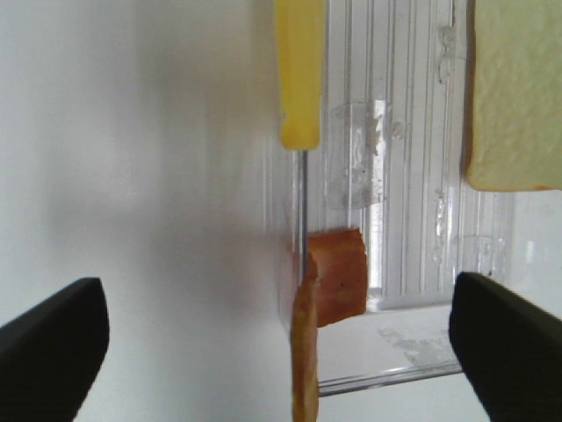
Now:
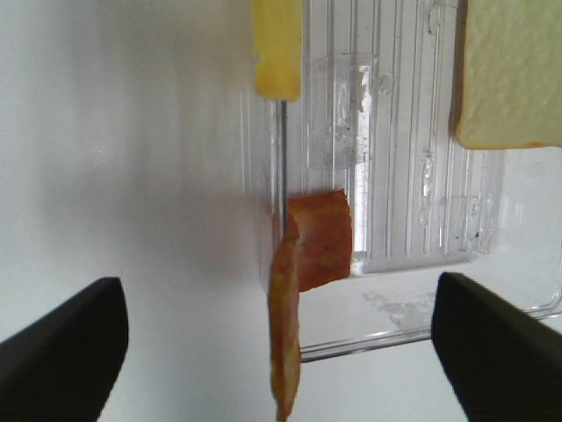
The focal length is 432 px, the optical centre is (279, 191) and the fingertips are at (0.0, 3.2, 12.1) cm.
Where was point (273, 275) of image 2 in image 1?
[294, 311]
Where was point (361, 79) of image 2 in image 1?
[375, 125]
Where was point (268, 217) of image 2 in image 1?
[288, 255]
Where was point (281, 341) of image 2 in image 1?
[302, 374]
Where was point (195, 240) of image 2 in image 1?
[217, 276]
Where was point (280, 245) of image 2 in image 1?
[301, 282]
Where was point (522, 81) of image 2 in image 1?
[528, 128]
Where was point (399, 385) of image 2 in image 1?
out of view
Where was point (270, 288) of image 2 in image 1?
[292, 323]
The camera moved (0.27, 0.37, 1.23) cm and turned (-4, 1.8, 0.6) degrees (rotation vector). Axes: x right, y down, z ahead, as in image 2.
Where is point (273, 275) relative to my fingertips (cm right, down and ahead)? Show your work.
Same point in image 1: (294, 311)
Lens distortion: small
With the camera's turn undone = (294, 311) rotated by (4, -1.8, -0.6) degrees = (281, 279)
Shift in x = 281 - 273 = 8 px, too small to triangulate
Depth: about 10.6 cm
Right of the camera = (x - centre x) * depth / focal length = (273 - 279) * 10.6 / 432 = -0.1 cm
Down from the camera = (y - centre y) * depth / focal length = (275 - 191) * 10.6 / 432 = 2.1 cm
From the fingertips = (right, down, depth) - fingertips = (-0.1, 2.1, 10.6) - (0.0, 3.2, 12.1) = (-0.1, -1.1, -1.5) cm
Would the fingertips close on that exact spot? maybe
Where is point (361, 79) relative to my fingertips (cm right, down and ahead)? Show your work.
Same point in image 1: (375, 125)
Lens distortion: small
With the camera's turn undone = (375, 125) rotated by (4, -1.8, -0.6) degrees = (361, 93)
Shift in y = 93 - 79 = 14 px
Pixels from centre = 93 - 191 = -98 px
Depth = (focal length * move down - pixels from centre * move ahead) / shift = (432 * 0.37 - (-98) * 1.23) / 14 = (159.84 - (-120.54)) / 14 = 280.38 / 14 = 20.0 cm
Right of the camera = (x - centre x) * depth / focal length = (361 - 279) * 20.0 / 432 = 3.8 cm
Down from the camera = (y - centre y) * depth / focal length = (79 - 191) * 20.0 / 432 = -5.2 cm
From the fingertips = (right, down, depth) - fingertips = (3.8, -5.2, 20.0) - (0.0, 3.2, 12.1) = (3.8, -8.4, 7.9) cm
Would the fingertips close on that exact spot? no
